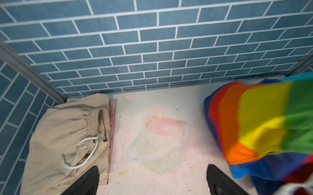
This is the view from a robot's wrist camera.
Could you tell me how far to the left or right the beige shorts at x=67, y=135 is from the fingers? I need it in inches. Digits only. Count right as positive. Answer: -10.7
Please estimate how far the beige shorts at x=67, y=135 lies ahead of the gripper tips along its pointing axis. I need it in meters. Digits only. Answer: 0.220
